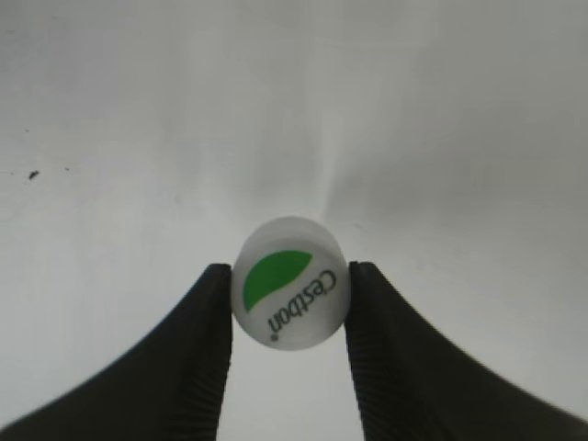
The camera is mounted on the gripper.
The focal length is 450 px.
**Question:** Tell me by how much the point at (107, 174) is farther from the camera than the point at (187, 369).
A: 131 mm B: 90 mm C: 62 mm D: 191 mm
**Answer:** C

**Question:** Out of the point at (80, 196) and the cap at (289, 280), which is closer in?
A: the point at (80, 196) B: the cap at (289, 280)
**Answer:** B

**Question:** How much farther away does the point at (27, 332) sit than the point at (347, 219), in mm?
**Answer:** 22 mm.

